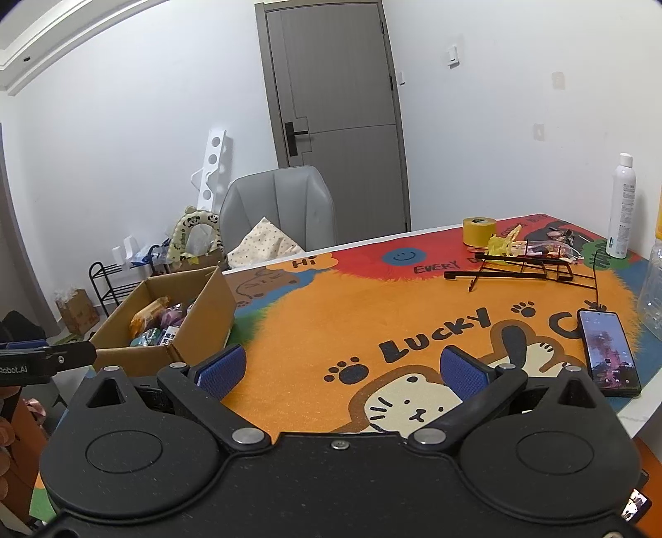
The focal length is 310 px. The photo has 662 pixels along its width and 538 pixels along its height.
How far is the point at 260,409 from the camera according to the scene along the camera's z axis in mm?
320

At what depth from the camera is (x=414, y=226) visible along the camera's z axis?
2182 mm

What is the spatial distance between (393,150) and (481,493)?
7.226ft

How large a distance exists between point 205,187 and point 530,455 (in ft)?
6.726

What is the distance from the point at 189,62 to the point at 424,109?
1.559 m

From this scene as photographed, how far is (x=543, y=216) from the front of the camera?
76.8cm

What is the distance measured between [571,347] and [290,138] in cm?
195.2

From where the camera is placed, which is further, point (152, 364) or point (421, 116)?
point (421, 116)

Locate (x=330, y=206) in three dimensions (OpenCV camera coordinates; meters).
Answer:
(-0.037, -0.249, 1.133)

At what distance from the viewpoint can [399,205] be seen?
2.192 m

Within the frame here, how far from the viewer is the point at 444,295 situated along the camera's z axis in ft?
1.576

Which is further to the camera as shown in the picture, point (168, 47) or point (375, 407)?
point (168, 47)

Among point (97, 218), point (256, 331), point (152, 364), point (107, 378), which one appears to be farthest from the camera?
point (97, 218)

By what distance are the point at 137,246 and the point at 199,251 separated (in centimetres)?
63.4

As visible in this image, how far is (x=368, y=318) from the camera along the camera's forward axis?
460 mm

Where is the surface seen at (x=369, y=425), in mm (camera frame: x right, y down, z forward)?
(30, 152, 284)

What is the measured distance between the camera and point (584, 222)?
0.679m

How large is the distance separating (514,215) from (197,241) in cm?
171.1

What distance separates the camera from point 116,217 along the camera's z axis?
1.827 metres

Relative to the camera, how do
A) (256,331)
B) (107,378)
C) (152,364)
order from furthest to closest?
(256,331)
(152,364)
(107,378)

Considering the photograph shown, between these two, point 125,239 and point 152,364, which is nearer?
point 152,364

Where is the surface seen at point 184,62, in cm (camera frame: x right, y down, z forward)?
(-103.9, -141.1, 151.9)

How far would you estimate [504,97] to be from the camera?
87.3 cm
